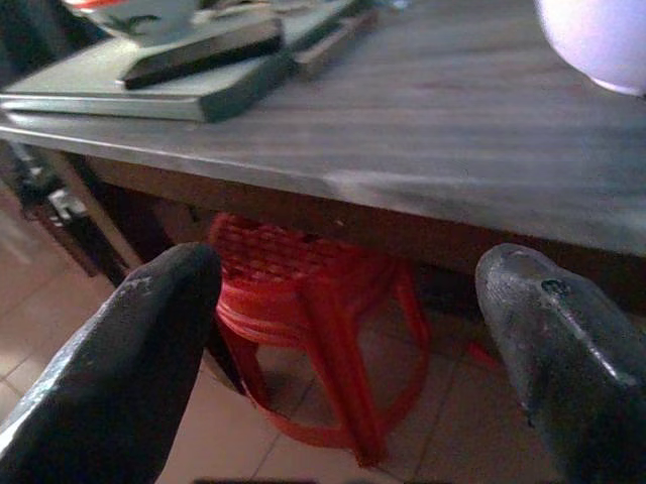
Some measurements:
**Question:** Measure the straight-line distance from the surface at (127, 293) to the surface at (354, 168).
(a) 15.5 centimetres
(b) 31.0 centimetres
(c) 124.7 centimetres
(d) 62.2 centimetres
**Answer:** a

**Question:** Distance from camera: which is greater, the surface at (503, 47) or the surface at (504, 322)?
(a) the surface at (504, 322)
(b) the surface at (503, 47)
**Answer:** b

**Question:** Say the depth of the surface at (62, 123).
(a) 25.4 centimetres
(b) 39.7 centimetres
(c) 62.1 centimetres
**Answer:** b

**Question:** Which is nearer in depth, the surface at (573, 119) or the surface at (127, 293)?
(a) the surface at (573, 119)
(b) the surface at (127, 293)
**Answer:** b

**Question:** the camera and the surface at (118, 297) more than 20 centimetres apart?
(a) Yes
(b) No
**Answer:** b

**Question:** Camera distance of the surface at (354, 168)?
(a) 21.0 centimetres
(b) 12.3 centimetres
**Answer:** a

